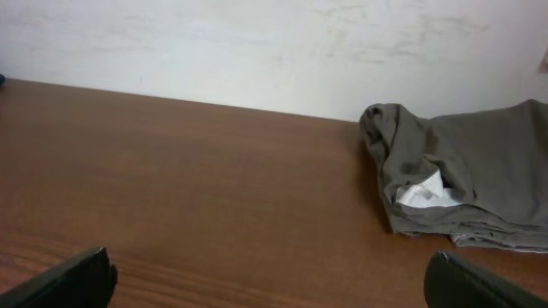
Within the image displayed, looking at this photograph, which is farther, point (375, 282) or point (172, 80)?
point (172, 80)

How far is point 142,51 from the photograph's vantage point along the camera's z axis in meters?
0.616

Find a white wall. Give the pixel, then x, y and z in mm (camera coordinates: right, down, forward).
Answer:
(250,7), at (-39, -242, 549)

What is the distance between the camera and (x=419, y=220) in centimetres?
35.4

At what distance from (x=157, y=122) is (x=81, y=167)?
0.157 m

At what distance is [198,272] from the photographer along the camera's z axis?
1.014ft

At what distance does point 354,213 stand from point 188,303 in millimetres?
208

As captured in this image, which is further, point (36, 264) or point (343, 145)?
point (343, 145)

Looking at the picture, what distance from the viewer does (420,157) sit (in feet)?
1.311

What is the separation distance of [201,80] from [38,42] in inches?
13.15

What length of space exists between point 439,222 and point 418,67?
0.303m

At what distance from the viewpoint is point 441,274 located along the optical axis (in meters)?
0.090

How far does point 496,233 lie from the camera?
0.353 m

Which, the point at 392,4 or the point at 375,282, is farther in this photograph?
the point at 392,4

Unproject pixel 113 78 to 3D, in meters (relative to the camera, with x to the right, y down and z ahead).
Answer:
(-0.316, -0.149, 0.652)

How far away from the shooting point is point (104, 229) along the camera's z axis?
1.133 ft

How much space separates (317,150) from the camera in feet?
1.702

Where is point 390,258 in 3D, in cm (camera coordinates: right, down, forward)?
(11.5, 10.4, 34.0)
